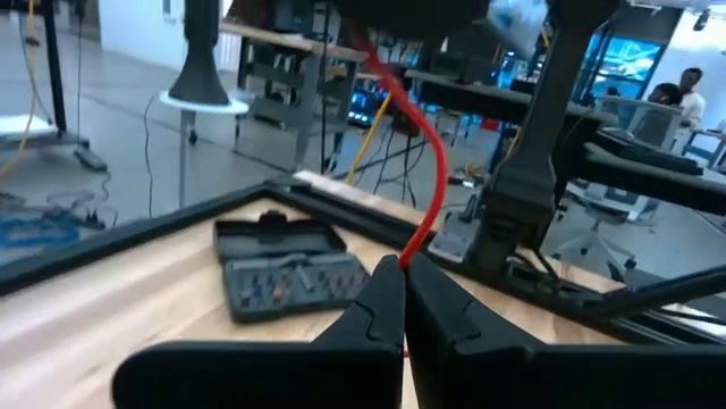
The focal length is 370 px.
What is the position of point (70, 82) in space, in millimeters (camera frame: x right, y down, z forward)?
(-2870, -1219, 3535)

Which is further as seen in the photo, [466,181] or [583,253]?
[466,181]

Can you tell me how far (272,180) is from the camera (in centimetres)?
63.5

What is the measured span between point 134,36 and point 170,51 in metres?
0.519

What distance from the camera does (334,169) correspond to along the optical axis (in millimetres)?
3135

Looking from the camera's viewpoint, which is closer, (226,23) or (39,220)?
(39,220)

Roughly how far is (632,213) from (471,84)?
1969mm

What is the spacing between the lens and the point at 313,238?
1.649 ft

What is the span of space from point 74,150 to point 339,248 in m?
2.609

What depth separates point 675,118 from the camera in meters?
2.016

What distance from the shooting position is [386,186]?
9.685 ft

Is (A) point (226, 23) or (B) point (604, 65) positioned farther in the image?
(B) point (604, 65)

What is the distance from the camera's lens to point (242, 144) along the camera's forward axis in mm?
3329

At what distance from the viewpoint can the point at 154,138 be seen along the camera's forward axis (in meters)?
3.014

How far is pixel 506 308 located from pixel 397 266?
1.352 ft

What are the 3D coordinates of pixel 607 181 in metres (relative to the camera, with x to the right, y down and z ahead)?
(0.519, -0.057, 0.784)

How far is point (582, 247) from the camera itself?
257.4 cm

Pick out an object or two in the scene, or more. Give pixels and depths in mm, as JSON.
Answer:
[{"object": "dark open case", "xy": [285, 267], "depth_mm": 403}]
